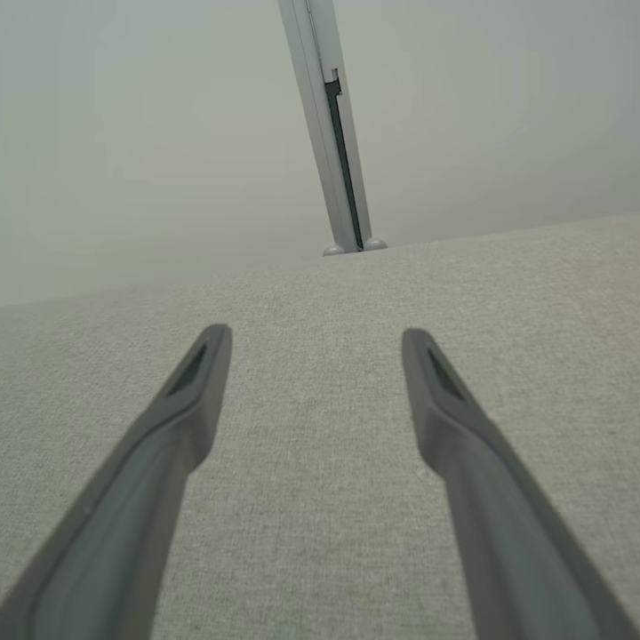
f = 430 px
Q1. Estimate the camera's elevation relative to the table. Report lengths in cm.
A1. 17.9

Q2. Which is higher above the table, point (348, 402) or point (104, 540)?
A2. point (104, 540)

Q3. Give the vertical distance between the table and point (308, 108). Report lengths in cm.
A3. 8.2

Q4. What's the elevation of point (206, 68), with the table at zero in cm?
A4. 16.0

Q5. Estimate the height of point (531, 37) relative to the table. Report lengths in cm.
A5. 11.1

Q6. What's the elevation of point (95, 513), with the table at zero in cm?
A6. 13.0

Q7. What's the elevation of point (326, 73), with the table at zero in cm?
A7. 12.0

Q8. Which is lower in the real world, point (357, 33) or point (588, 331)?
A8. point (588, 331)

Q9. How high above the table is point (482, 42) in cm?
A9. 11.7

